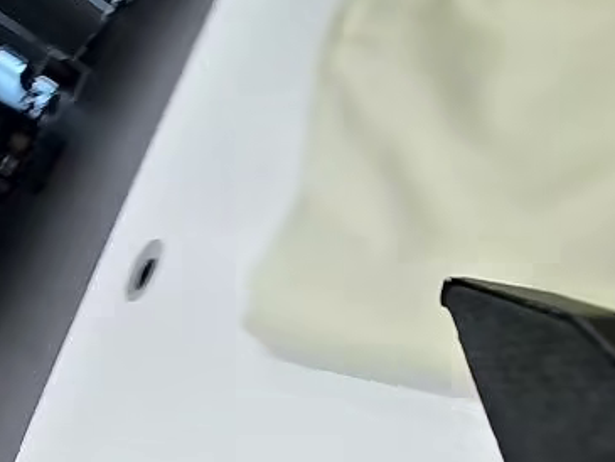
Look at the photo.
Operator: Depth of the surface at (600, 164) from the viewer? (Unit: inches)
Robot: Estimated at 7.4 inches.
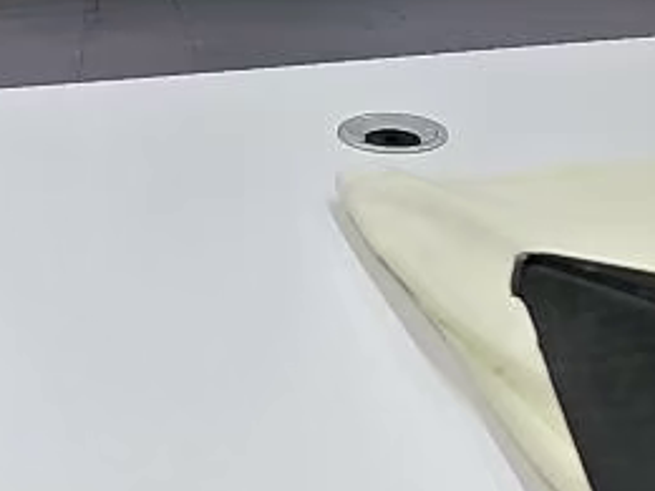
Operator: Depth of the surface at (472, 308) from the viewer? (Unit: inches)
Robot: Estimated at 13.0 inches.
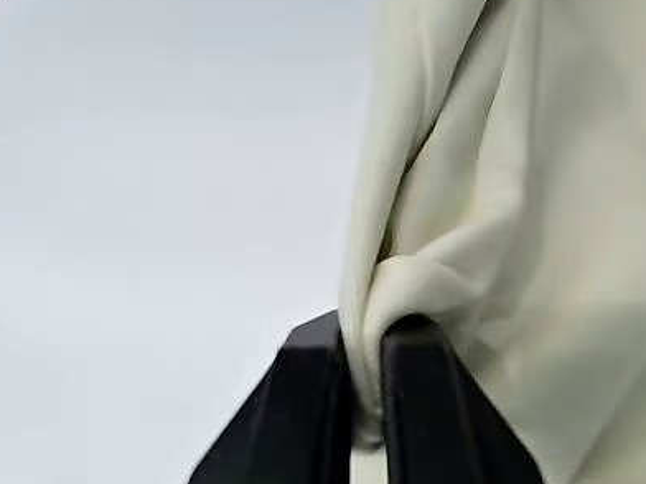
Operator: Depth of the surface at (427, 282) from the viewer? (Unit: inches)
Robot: Estimated at 3.2 inches.
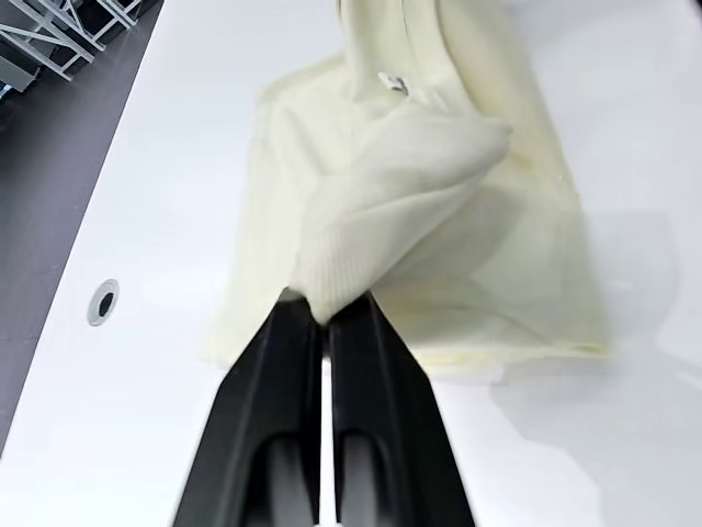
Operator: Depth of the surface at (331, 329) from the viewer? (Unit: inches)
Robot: Estimated at 2.7 inches.
